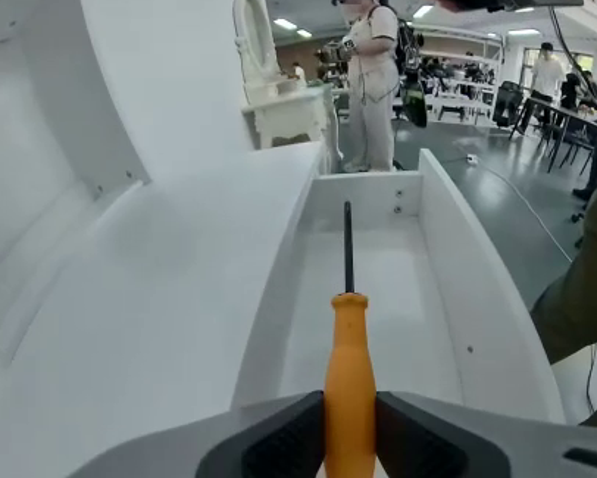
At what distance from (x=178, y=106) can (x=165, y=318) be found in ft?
3.20

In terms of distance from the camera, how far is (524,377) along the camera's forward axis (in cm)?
7.0

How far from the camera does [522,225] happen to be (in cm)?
122.4

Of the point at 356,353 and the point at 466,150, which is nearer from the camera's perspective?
the point at 356,353

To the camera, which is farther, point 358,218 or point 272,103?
point 272,103

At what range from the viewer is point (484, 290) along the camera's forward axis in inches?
5.09

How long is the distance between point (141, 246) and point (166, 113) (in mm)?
776

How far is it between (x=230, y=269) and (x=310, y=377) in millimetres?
130

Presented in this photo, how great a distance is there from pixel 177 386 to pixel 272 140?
1.49 m

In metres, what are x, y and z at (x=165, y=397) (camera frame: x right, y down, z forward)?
(-0.085, 0.089, 0.106)

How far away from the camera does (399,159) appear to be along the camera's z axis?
2300 millimetres

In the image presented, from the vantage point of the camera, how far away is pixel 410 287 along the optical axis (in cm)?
24.9

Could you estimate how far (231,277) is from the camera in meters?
0.17

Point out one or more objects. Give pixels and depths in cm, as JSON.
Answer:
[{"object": "open drawer", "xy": [474, 281], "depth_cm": 14.7}, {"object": "screwdriver", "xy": [349, 381], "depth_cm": 9.3}]

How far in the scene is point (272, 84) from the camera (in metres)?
1.38

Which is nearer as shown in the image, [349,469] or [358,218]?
[349,469]

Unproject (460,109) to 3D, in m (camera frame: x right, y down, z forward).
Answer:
(2.942, -2.700, 3.439)

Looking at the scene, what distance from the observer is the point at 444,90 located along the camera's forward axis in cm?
368.2
